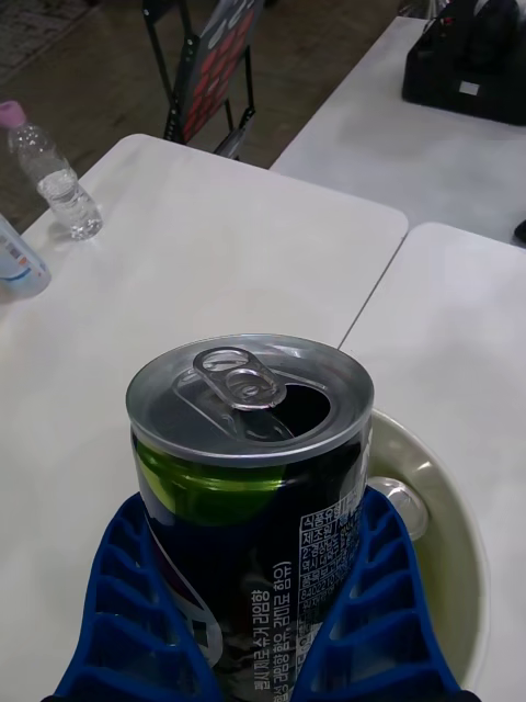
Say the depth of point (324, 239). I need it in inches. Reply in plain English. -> The estimated depth of point (324, 239) from the camera is 25.7 inches.
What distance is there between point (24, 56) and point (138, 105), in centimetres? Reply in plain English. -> A straight line from point (24, 56) to point (138, 105) would be 129.1 centimetres long.
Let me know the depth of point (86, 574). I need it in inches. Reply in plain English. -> The depth of point (86, 574) is 18.6 inches.
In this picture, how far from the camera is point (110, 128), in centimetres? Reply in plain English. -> The distance between the lens and point (110, 128) is 229.6 centimetres.
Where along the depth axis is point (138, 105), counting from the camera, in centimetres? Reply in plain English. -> From the lens, point (138, 105) is about 236.1 centimetres away.
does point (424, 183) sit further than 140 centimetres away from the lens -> Yes.
